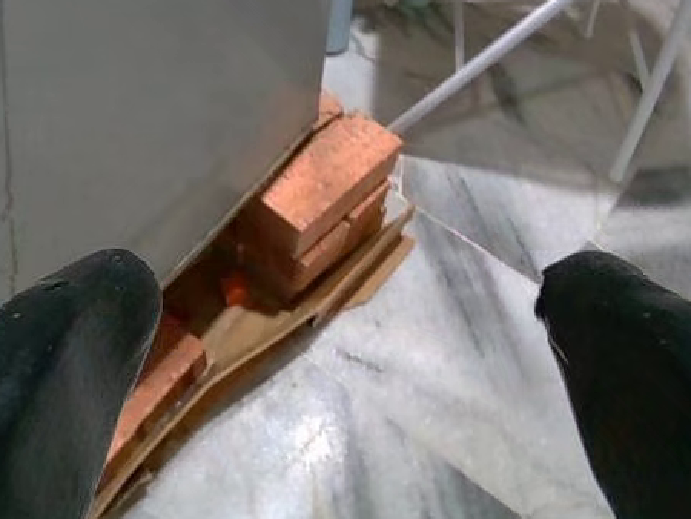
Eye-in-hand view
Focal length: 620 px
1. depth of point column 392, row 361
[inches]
Looks like 33.0 in.
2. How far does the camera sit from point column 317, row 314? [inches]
Estimated at 31.5 in.
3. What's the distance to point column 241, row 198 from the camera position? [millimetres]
About 671 mm.
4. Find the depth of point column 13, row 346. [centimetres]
The camera is 6.4 cm from point column 13, row 346.
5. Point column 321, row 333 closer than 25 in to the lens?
No
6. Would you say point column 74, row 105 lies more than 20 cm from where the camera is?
Yes
